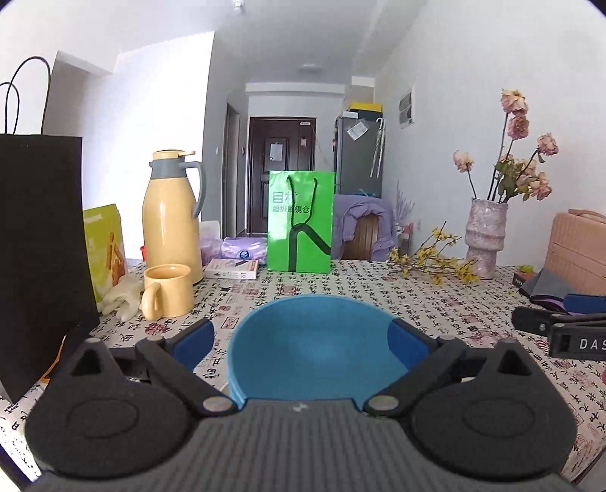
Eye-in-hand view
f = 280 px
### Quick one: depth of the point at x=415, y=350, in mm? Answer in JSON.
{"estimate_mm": 109}

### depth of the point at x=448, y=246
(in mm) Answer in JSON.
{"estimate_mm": 1643}

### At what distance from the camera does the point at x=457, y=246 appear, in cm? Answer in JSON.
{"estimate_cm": 153.2}

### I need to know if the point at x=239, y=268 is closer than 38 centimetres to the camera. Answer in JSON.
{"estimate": false}

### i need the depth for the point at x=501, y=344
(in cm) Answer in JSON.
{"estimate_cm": 7.7}

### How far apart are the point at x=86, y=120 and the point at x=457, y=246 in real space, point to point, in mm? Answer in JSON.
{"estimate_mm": 4134}

